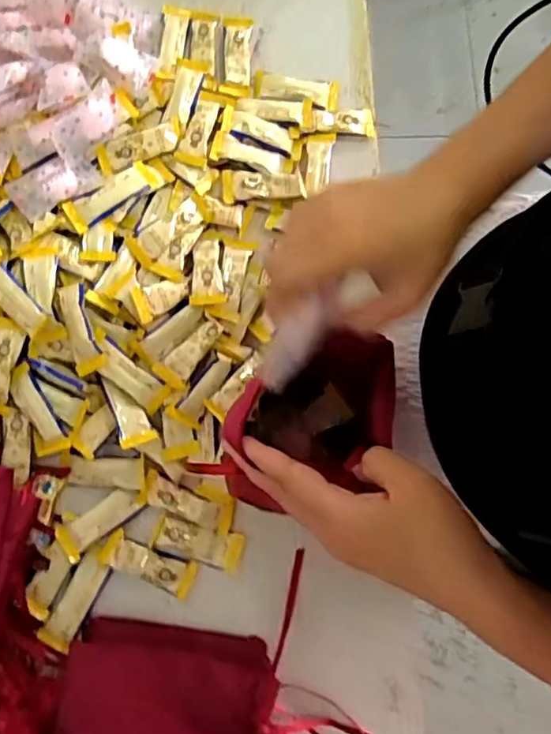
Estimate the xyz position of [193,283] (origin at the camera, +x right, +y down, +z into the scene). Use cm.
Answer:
(-7.4, -7.7, 52.5)

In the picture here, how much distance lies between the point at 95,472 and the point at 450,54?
135.5cm

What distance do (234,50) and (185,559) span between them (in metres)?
0.48

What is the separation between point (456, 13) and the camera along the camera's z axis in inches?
53.57

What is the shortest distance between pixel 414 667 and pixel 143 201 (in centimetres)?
47.3

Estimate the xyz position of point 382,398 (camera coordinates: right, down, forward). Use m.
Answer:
(0.061, 0.015, 0.368)

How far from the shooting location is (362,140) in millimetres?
573

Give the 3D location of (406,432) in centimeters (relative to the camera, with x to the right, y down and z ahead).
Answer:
(8.8, 4.1, 44.1)

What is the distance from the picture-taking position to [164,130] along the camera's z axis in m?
0.52

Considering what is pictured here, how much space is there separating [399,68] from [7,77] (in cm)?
119.2

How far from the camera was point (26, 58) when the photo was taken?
19.36 inches

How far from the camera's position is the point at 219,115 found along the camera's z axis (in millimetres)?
551

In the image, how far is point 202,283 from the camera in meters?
0.53

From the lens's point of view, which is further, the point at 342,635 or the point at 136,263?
the point at 342,635

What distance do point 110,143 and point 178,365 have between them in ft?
0.70

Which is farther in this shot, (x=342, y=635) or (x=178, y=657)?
(x=342, y=635)

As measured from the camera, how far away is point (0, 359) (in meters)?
0.50

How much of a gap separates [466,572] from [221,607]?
11.68 inches

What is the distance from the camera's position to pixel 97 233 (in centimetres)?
51.0

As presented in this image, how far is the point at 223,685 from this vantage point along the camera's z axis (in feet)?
1.69
